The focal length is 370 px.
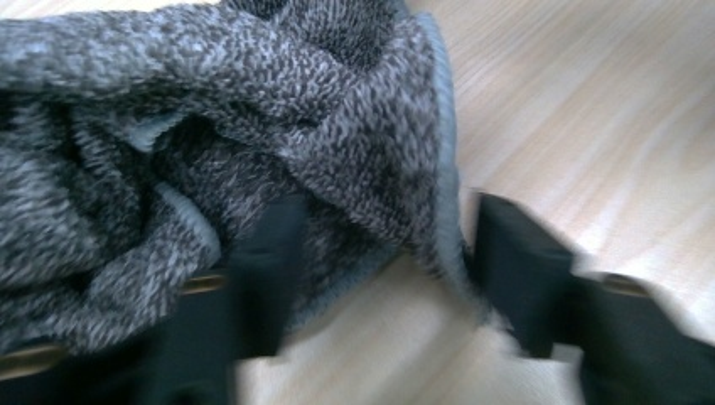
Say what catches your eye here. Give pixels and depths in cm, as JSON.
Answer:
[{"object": "cloth", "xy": [253, 127], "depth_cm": 11.3}]

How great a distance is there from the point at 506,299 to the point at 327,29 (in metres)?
0.125

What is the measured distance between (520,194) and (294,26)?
0.115 metres

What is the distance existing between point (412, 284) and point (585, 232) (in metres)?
0.058

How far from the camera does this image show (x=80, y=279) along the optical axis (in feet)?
0.350

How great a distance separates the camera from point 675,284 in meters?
0.108

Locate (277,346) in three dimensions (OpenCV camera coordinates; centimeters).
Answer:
(-1.6, 2.9, 7.3)

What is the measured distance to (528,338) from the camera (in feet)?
0.231

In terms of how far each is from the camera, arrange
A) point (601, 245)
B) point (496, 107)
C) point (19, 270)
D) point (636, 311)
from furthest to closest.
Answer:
point (496, 107)
point (601, 245)
point (19, 270)
point (636, 311)

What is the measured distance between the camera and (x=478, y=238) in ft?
0.297

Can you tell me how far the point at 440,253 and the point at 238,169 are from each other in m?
0.075

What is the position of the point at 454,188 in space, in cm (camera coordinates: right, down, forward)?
(2.2, -0.3, 8.4)

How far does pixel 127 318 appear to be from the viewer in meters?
0.099

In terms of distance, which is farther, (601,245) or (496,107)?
(496,107)

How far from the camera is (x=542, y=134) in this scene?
132 mm

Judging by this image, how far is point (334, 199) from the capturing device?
0.098 metres

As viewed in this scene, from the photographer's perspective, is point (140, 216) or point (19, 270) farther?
point (140, 216)

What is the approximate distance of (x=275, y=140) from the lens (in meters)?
0.108
